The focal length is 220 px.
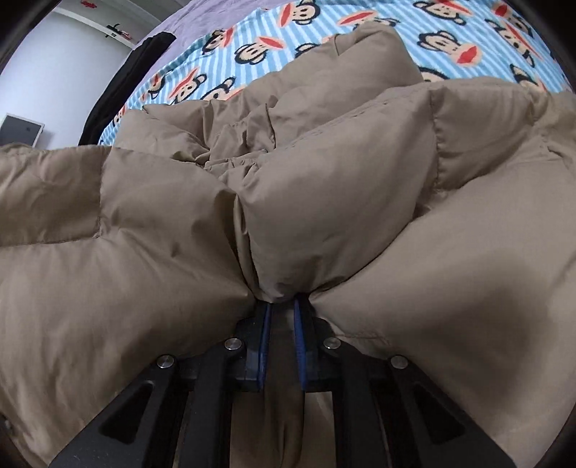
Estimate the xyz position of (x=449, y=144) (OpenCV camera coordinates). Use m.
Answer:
(0.072, -0.044, 0.067)

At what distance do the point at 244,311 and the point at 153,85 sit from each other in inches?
16.68

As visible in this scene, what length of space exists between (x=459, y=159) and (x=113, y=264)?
6.16 inches

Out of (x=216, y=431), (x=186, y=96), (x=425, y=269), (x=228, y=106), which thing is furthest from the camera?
(x=186, y=96)

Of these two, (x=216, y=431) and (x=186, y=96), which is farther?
(x=186, y=96)

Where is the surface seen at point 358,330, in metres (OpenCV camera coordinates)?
(0.031, 0.034, 0.081)

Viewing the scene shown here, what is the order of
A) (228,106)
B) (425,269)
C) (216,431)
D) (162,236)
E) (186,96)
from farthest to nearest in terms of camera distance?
(186,96)
(228,106)
(162,236)
(425,269)
(216,431)

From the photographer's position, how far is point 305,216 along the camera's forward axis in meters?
0.08

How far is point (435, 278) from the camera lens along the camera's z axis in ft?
0.20

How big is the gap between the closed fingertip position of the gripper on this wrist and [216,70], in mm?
312

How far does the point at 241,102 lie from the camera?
0.15 m

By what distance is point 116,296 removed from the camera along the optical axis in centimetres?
6.5

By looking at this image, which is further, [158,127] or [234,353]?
[158,127]

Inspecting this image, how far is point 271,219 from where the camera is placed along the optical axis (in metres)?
0.09

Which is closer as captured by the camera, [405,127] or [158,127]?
[405,127]

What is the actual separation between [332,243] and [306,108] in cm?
7.8

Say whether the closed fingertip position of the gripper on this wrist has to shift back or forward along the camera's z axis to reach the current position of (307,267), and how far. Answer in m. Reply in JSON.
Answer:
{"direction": "back", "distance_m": 0.042}

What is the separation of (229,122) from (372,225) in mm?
142

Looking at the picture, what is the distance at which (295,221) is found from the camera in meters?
0.08

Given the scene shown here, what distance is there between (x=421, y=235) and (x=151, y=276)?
0.10 m

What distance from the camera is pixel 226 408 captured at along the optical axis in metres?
0.05

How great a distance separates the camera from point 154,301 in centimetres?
7.0

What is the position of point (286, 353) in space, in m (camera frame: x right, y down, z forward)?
(0.002, 0.049, 0.093)

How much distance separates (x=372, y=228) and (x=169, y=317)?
8.1cm

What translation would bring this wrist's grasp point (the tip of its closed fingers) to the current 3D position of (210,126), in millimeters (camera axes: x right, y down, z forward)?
(-62, -138, 33)

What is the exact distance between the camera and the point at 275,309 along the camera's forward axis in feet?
0.33

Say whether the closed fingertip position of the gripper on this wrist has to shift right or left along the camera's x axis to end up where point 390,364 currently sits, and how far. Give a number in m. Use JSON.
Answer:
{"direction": "right", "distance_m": 0.034}
